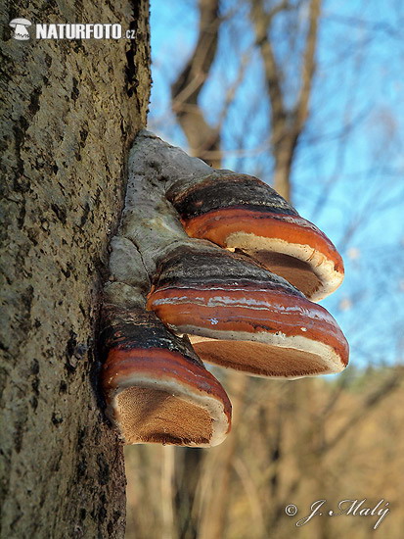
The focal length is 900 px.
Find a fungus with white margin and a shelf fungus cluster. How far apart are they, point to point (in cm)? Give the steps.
Fungus with white margin: pixel (153, 367), depth ≈ 42.3 cm
Shelf fungus cluster: pixel (209, 296), depth ≈ 44.8 cm
Difference in the image plane ≈ 4.2 cm
Depth difference = 44.8 − 42.3 = 2.5 cm
Straight-line distance = √(difference in the image plane² + depth difference²) = √(4.2² + 2.5²) = 4.9 cm
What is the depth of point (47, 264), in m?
0.41
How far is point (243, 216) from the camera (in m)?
0.50
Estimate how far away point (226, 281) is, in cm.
45.7
